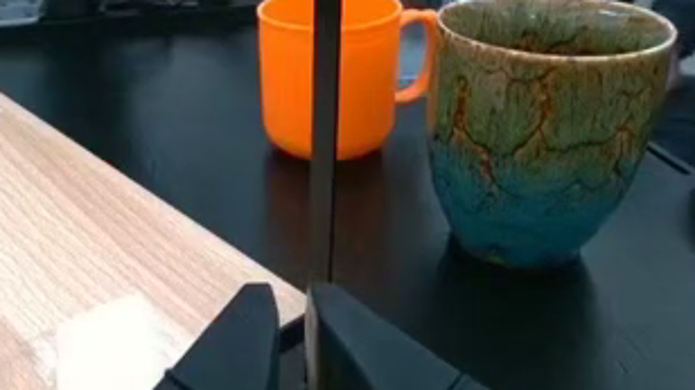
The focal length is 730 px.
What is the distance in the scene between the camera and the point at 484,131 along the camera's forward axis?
0.332m

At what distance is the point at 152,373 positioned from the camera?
235mm

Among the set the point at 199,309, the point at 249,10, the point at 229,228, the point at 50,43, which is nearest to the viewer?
the point at 199,309

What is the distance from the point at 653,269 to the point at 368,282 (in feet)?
0.453

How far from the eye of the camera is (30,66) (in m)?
0.604

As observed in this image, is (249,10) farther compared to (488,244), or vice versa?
(249,10)

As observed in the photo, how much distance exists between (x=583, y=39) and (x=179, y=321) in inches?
9.67

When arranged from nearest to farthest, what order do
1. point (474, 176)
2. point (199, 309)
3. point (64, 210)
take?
point (199, 309) → point (64, 210) → point (474, 176)

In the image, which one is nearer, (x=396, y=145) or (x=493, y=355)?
(x=493, y=355)

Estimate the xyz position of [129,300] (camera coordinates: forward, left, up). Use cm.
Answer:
(26.5, 8.2, -4.0)

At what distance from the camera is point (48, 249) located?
0.291 m

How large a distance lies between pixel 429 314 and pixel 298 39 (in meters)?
0.170

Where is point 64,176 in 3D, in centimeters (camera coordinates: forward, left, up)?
(34.5, 14.0, 0.9)

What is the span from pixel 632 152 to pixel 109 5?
566 millimetres

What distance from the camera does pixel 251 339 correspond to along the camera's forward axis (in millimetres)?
82

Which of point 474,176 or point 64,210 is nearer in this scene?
point 64,210

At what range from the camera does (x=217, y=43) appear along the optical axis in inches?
25.99

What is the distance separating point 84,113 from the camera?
1.696 feet

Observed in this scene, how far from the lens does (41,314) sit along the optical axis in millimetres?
255

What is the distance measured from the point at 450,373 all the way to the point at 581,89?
0.254 m

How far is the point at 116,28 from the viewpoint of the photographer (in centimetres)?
69.7

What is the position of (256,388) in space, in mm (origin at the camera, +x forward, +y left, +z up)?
(70, 9, -19)

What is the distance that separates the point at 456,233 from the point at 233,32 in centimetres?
38.8
